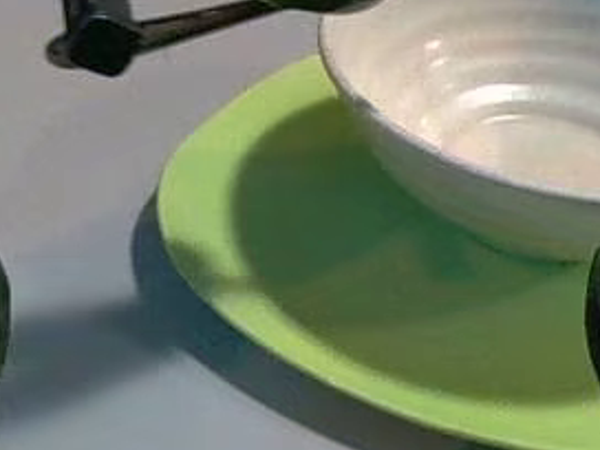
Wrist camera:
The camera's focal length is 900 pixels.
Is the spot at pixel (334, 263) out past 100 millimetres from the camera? Yes
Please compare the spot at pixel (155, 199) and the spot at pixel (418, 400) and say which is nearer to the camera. The spot at pixel (418, 400)
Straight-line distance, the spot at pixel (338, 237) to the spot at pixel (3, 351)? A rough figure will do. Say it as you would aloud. One hundred eighty-four millimetres
